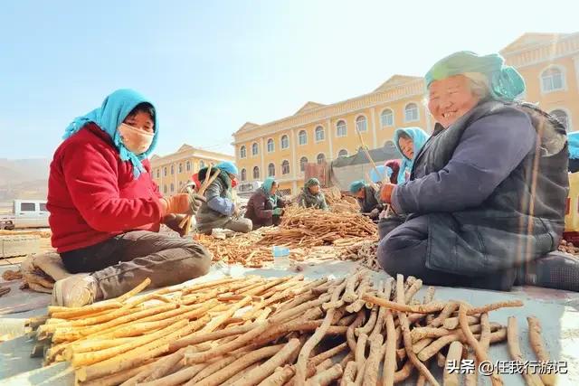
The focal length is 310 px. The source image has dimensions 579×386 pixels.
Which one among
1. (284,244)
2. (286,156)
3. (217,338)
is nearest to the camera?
(217,338)

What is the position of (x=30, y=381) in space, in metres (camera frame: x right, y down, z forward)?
(-0.83, 0.60, 1.01)

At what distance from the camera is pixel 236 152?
118 feet

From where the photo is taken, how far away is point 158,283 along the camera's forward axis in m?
2.07

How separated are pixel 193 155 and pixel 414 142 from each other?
38427mm

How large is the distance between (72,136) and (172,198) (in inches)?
27.7

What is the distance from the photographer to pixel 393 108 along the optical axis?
25297 millimetres

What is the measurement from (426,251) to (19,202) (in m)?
19.2

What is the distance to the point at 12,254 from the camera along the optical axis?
4.35 m

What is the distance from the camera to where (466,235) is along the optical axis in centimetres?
167

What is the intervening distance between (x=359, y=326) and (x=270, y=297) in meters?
0.57

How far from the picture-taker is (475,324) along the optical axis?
1.12m

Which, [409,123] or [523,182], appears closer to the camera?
[523,182]

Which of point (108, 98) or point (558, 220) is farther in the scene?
point (108, 98)

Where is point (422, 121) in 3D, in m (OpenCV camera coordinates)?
(10.06, -5.42, 23.81)

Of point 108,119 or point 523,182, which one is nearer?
point 523,182

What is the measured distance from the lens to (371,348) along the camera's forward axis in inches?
37.1

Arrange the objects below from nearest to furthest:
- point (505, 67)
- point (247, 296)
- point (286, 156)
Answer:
point (247, 296) → point (505, 67) → point (286, 156)

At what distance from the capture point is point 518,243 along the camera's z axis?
1.59 meters

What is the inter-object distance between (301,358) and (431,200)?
1.18 metres

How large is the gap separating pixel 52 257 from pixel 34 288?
10.5 inches

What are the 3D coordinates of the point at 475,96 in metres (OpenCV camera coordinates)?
(1.15, -0.60, 1.95)

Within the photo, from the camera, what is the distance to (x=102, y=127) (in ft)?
7.02
